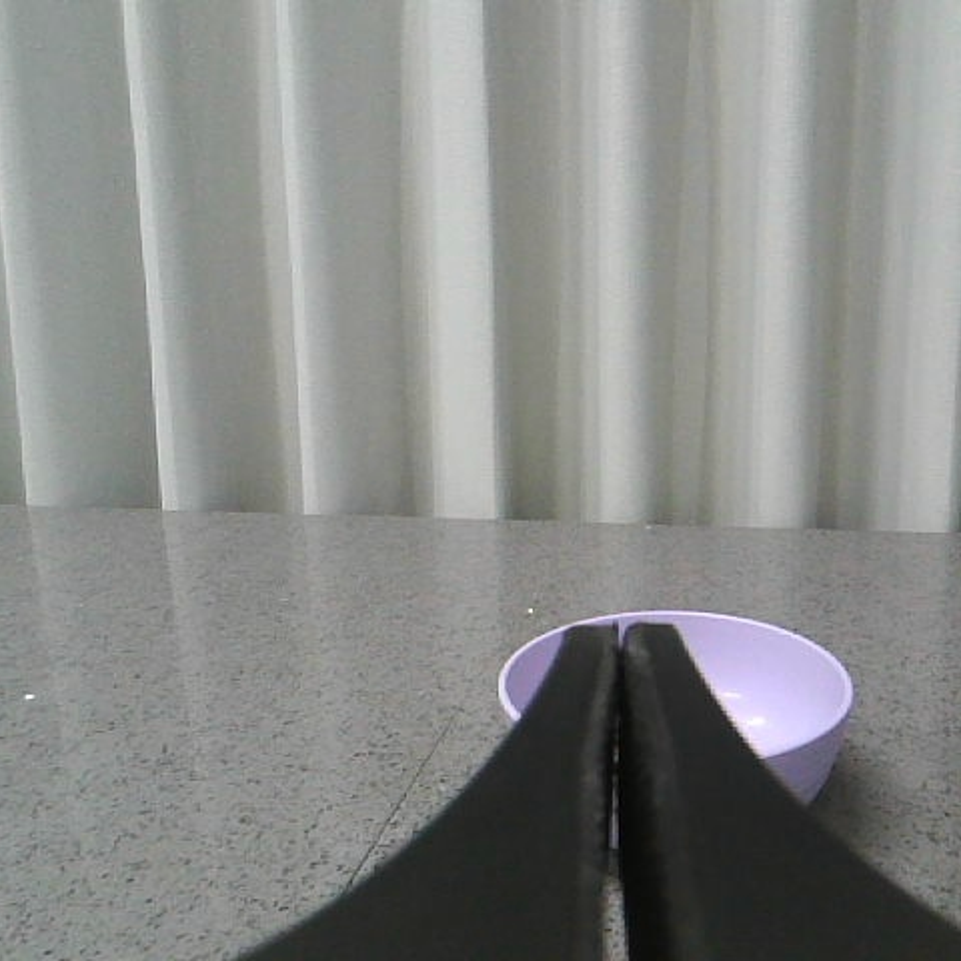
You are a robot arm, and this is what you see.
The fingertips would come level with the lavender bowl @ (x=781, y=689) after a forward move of 24.4 cm.
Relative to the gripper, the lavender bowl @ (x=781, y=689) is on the right.
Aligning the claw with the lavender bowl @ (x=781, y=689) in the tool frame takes 6.8 cm to the right and 16.9 cm down.
